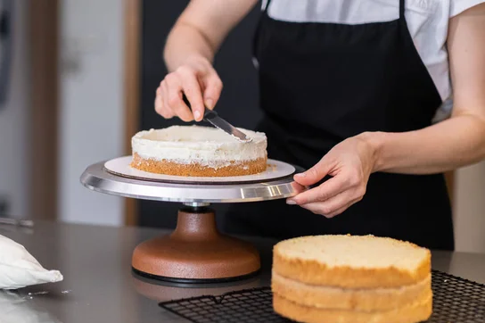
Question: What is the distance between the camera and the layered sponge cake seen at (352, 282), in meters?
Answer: Approximately 1.55 metres.

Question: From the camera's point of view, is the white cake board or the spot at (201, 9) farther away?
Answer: The spot at (201, 9).

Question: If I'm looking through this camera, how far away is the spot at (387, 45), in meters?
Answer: Approximately 2.06 metres.

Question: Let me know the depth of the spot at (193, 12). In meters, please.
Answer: Approximately 2.26 metres.

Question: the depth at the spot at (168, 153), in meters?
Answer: Approximately 1.79 metres.

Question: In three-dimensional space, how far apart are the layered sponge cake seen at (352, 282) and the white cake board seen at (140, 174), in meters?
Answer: Approximately 0.37 metres.

